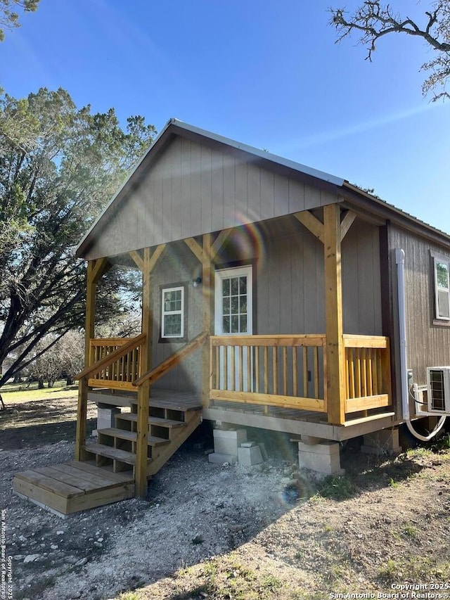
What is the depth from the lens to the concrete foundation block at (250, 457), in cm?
566.4
